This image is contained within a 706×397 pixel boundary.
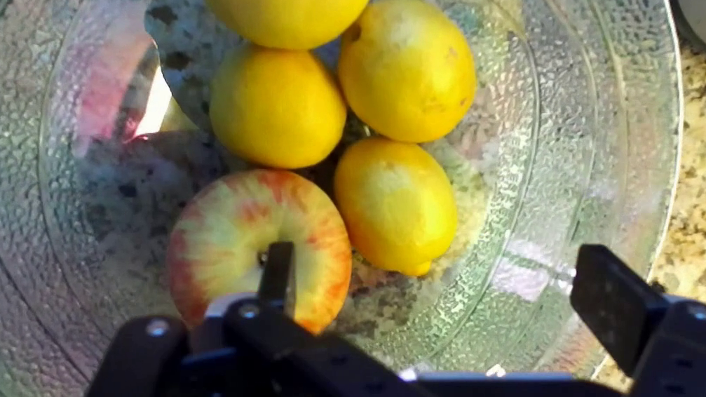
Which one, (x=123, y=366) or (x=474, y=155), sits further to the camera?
(x=474, y=155)

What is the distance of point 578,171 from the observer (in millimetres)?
260

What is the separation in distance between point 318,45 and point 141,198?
0.407ft

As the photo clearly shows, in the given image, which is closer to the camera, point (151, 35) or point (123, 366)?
point (123, 366)

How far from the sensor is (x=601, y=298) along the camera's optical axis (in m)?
0.14

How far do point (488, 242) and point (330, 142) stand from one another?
126mm

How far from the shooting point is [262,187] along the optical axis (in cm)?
21.3

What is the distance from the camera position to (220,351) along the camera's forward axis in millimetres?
109

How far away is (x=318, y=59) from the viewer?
22.7cm

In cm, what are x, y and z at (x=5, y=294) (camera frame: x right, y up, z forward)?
(-13.4, -3.7, 19.5)

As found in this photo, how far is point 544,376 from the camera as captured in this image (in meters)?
0.10

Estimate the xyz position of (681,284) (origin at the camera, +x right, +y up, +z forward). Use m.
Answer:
(0.227, -0.060, 0.358)

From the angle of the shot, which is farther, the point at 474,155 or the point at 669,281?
the point at 669,281

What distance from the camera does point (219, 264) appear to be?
0.20 metres

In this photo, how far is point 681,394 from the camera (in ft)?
0.27

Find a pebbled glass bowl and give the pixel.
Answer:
[580,142]

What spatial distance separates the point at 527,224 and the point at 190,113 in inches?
7.48
